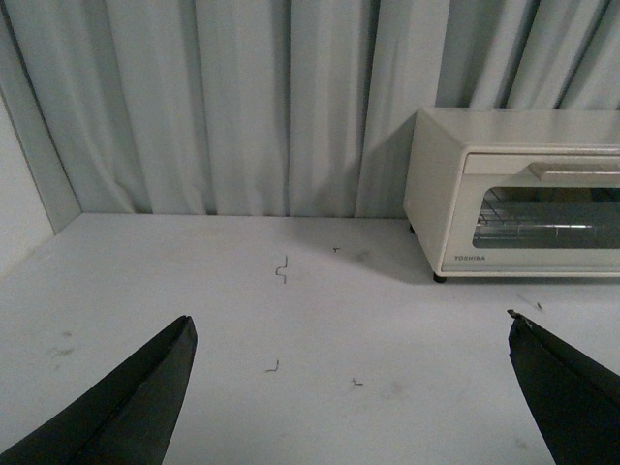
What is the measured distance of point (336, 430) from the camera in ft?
1.16

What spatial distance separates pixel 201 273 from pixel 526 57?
55.7 centimetres

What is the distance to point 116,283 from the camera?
0.53 m

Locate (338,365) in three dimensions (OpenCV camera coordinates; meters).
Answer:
(0.031, 0.138, 0.418)

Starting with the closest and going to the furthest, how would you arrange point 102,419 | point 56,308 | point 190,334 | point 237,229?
point 102,419
point 190,334
point 56,308
point 237,229

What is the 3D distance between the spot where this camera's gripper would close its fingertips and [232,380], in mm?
335

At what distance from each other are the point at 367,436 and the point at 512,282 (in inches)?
13.08

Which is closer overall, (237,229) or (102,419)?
(102,419)

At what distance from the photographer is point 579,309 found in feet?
1.65

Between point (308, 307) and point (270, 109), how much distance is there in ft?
0.97

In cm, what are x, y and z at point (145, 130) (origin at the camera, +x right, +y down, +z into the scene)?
(-24.9, -16.4, 58.4)

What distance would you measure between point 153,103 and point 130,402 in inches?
22.66

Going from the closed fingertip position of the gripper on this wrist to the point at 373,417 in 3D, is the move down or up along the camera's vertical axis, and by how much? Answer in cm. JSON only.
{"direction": "down", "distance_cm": 14.9}

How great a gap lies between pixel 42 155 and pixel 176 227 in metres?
0.23

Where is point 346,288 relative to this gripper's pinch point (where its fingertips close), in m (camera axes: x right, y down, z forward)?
(0.041, 0.047, 0.430)

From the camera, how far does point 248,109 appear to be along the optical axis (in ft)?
1.88

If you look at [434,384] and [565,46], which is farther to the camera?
[565,46]

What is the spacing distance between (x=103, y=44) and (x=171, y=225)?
0.28 meters

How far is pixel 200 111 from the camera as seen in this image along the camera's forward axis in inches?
22.78

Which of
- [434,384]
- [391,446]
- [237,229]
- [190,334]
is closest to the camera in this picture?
[190,334]

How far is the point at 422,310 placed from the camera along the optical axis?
0.50 metres

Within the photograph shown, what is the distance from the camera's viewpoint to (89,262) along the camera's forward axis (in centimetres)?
56.6

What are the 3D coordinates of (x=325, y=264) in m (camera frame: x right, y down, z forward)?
(0.024, 0.040, 0.577)

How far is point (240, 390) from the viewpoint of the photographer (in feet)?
1.27

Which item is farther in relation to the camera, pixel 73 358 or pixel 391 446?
pixel 73 358

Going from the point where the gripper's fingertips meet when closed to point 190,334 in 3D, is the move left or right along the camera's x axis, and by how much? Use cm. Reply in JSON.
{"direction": "left", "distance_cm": 3.9}

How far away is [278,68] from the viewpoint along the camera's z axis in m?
0.55
